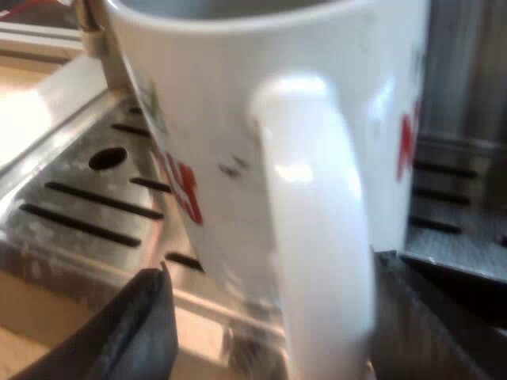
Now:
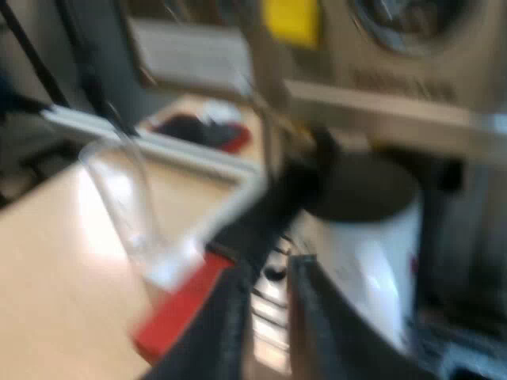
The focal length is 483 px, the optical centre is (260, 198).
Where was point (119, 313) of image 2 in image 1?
out of view
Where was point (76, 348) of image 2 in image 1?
out of view
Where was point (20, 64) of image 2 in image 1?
out of view
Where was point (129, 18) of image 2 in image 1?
out of view
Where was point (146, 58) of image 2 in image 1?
out of view
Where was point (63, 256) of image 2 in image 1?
out of view
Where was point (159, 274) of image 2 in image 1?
out of view
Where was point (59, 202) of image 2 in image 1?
out of view
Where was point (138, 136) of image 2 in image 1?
out of view
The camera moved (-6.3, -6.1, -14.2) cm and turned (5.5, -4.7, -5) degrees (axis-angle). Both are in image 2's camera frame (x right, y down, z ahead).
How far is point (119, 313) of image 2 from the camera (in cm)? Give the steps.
Same point in image 1: out of view, so can't triangulate
Estimated depth ≈ 44.7 cm
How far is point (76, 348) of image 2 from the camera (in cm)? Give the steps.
Same point in image 1: out of view, so can't triangulate
Estimated depth ≈ 42.0 cm
